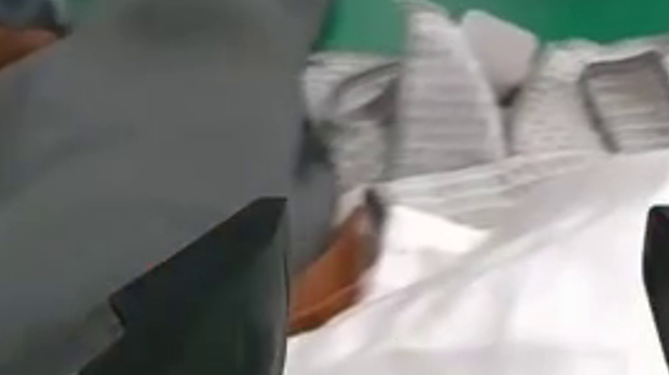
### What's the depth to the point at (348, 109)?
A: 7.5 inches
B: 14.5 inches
B

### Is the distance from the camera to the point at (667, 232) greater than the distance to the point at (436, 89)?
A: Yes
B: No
B

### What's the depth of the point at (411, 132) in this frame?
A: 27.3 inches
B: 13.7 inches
B

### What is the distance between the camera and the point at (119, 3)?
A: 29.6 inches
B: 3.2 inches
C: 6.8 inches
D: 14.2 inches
D

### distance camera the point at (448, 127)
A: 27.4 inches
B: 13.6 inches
B

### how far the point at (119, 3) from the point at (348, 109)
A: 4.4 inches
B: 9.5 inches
A

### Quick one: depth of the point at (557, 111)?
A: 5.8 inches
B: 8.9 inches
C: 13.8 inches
C

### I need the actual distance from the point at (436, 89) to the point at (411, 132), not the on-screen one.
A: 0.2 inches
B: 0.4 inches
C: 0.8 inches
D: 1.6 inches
C

